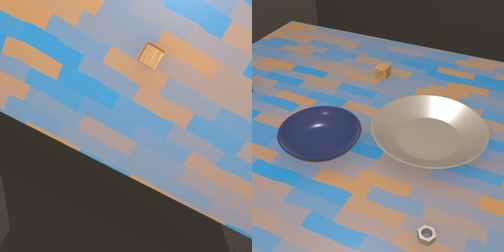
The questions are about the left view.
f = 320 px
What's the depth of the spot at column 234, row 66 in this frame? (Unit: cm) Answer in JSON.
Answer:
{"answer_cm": 37.5}
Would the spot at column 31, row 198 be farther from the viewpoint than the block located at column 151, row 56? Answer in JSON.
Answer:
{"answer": true}
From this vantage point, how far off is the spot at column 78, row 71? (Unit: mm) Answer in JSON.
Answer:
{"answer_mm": 392}
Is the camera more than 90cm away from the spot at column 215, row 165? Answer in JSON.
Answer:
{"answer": false}
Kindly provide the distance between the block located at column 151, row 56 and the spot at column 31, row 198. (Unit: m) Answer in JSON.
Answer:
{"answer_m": 0.300}
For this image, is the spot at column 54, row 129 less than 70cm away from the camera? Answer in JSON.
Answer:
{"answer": true}
